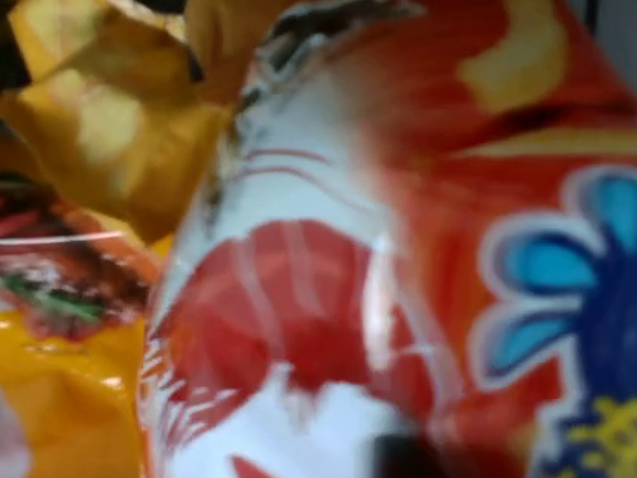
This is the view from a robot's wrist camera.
Question: Which is nearer to us in this shot, the spot at pixel <575, 8> or the spot at pixel <60, 148>?
a) the spot at pixel <575, 8> b) the spot at pixel <60, 148>
Answer: a) the spot at pixel <575, 8>

Question: Tell me the distance from the viewpoint to the spot at pixel <125, 338>.
a) 599 mm b) 382 mm c) 155 mm d) 243 mm
Answer: d) 243 mm

Question: What's the camera's distance to the spot at pixel <255, 19>?
a) 190 mm b) 310 mm
Answer: a) 190 mm

